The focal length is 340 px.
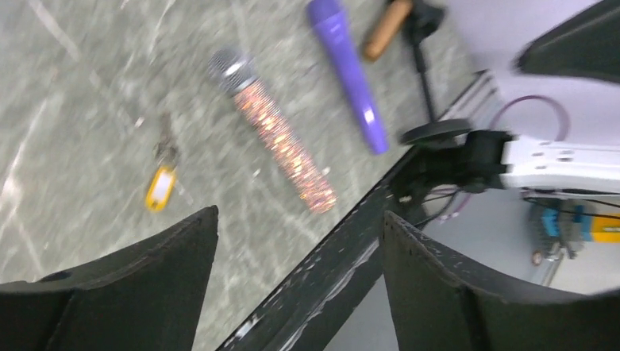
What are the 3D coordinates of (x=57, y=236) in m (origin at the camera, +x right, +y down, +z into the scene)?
(-0.235, 0.057, 0.317)

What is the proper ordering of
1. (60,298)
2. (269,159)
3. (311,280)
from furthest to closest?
(311,280), (269,159), (60,298)

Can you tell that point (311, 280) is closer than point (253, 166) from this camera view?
No

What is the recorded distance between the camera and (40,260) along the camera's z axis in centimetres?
31.0

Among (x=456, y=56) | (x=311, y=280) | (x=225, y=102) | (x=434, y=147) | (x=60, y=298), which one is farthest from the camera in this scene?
(x=456, y=56)

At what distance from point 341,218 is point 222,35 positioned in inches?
11.47

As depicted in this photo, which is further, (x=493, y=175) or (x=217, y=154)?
(x=493, y=175)

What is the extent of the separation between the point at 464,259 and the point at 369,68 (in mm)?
488

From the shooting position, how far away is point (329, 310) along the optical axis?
0.480 m

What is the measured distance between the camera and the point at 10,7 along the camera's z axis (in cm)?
30.2

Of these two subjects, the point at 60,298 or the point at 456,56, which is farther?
the point at 456,56

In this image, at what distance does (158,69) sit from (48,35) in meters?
0.096

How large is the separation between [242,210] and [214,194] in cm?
3.9

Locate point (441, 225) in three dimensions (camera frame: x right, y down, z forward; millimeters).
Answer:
(241, 91, 624)

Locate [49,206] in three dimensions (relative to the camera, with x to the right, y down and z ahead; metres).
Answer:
(-0.241, 0.029, 0.315)

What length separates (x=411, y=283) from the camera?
10.0cm

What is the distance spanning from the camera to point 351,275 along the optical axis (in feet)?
1.651

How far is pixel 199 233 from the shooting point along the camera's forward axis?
12.4 centimetres

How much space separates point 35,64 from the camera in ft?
1.020

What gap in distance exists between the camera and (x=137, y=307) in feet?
0.268

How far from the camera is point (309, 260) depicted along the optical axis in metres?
0.469

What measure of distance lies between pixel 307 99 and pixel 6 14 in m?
0.318

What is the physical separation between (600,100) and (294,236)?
608 millimetres
